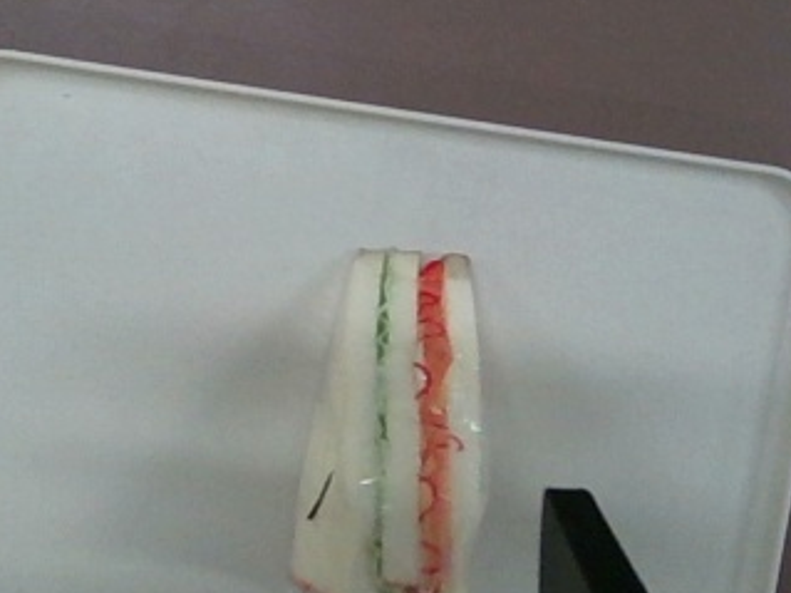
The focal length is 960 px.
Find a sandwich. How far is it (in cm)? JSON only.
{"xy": [397, 455], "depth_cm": 35.7}
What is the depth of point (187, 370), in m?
0.394
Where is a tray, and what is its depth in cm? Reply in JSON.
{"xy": [88, 306], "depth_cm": 39.0}
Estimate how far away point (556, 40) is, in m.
0.397
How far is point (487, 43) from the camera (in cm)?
39.5
